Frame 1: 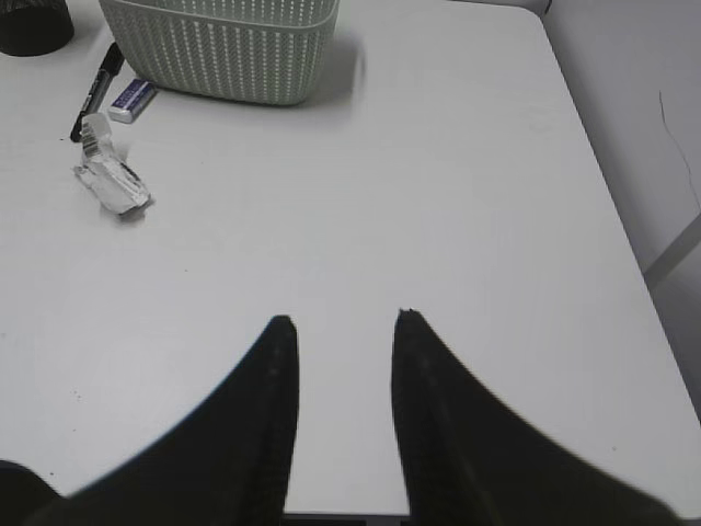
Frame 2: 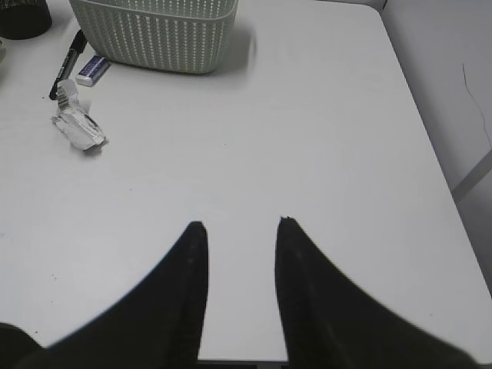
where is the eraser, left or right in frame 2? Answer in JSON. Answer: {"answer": "left"}
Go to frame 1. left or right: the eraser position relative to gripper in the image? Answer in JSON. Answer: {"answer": "left"}
